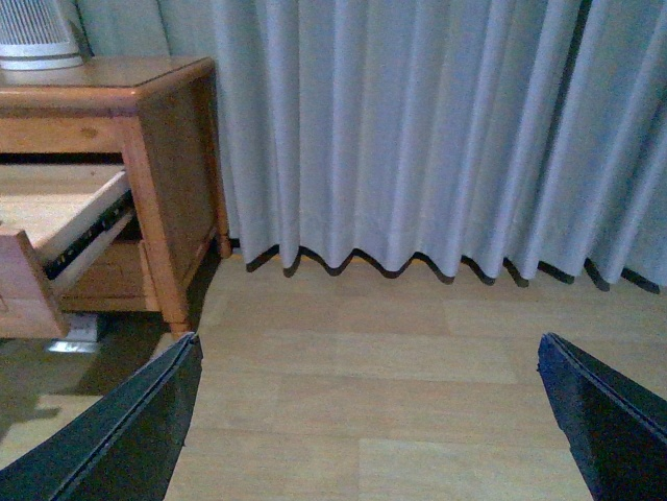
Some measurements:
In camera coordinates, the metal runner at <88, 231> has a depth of 0.541 m.
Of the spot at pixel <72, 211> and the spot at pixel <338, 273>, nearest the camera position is the spot at pixel <72, 211>.
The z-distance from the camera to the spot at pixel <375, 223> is 1.011 m.
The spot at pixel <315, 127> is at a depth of 0.896 m.
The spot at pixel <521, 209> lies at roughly 0.965 m from the camera.
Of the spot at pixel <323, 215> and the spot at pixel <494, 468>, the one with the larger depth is the spot at pixel <323, 215>.
